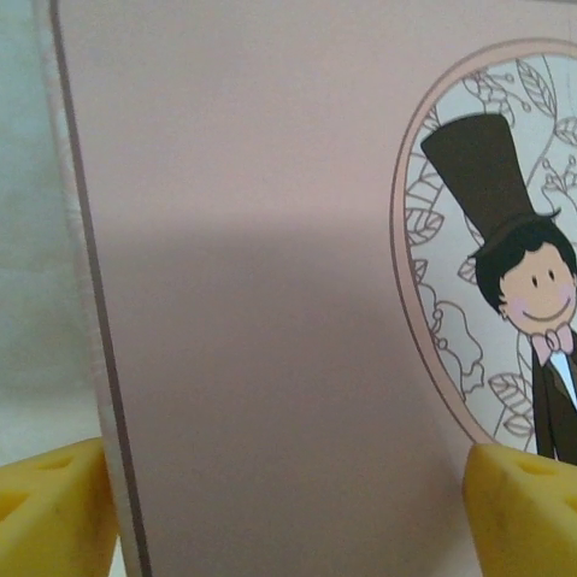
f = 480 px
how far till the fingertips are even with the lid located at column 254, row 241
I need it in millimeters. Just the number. 14
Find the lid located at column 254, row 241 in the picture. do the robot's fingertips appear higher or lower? Lower.
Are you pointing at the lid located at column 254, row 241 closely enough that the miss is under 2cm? No.
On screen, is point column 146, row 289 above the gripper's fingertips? Yes.
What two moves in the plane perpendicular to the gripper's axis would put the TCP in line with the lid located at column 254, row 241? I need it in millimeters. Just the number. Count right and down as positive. [-8, -42]
